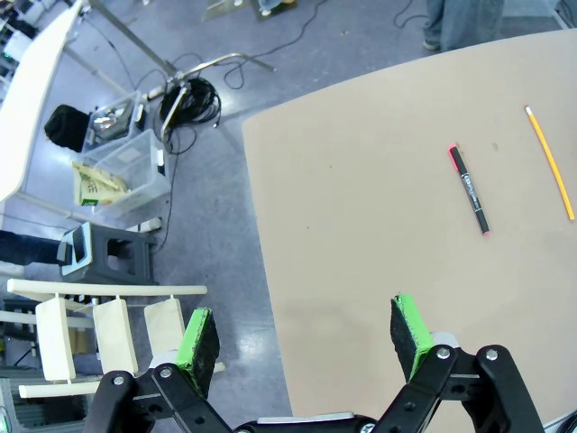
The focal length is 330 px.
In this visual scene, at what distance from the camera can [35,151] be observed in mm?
2622

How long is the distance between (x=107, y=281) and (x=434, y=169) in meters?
1.47

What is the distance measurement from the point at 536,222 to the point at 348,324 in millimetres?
298

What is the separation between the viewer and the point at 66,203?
215.4 cm

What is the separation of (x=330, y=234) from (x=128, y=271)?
1636mm

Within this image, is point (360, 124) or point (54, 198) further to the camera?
point (54, 198)

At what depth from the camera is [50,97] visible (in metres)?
2.85

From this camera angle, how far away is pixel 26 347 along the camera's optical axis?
1.98 meters

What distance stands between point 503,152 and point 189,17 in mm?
2640

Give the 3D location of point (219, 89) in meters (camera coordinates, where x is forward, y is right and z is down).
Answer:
(1.839, -0.410, -0.788)

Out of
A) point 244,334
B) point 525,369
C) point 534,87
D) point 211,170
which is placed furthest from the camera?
point 211,170

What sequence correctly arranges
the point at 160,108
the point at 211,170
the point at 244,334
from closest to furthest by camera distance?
the point at 244,334 → the point at 211,170 → the point at 160,108

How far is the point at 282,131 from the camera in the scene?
52.3 centimetres

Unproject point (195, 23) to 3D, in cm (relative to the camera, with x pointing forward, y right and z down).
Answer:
(216.2, -72.2, -154.2)

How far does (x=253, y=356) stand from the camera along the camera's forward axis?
1.31 m

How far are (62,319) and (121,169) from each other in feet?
4.01

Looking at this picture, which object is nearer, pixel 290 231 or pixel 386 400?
pixel 386 400

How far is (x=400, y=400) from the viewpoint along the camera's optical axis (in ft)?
0.25

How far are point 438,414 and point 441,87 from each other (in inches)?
18.74

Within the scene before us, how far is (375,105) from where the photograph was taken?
47.7 cm

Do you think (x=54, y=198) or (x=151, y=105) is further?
(x=54, y=198)

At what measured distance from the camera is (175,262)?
1.59 meters

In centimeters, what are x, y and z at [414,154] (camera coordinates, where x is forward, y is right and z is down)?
(43.8, 18.1, -9.4)
